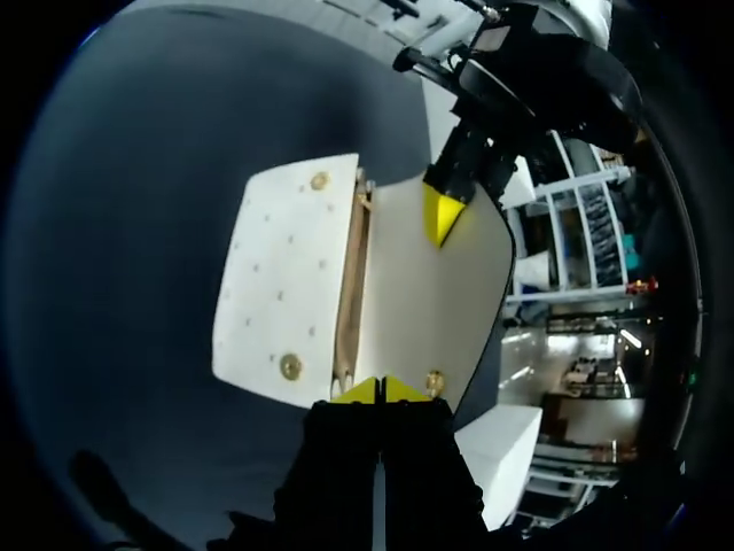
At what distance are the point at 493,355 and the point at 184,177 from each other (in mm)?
720

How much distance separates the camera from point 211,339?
0.20m

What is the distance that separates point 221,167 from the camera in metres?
0.22

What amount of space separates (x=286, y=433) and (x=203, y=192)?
0.29 m

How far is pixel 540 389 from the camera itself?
319.9cm

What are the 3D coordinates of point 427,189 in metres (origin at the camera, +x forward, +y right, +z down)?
(0.146, 0.031, -0.062)

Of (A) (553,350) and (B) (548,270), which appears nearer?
(B) (548,270)

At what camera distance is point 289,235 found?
17.5cm

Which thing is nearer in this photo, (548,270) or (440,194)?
(440,194)

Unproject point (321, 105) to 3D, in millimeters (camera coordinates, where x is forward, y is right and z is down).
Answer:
(309, -94, -294)

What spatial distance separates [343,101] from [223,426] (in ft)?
1.68

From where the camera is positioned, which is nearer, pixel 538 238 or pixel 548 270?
pixel 548 270

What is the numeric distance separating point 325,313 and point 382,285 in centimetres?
5.7

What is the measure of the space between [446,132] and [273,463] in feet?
2.18

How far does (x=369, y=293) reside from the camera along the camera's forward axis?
20.1 centimetres

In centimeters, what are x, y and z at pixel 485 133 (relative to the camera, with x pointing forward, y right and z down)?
(11.9, 6.6, -9.4)

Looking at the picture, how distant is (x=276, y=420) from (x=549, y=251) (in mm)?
2757

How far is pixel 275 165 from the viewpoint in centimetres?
26.2

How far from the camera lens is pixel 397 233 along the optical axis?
197mm

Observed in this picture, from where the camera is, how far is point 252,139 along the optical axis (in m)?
0.24

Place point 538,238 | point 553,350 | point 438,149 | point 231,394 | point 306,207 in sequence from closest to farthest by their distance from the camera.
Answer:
point 306,207 → point 231,394 → point 438,149 → point 538,238 → point 553,350

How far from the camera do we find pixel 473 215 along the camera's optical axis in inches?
5.37

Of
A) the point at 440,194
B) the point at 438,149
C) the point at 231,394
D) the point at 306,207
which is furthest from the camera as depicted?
the point at 438,149
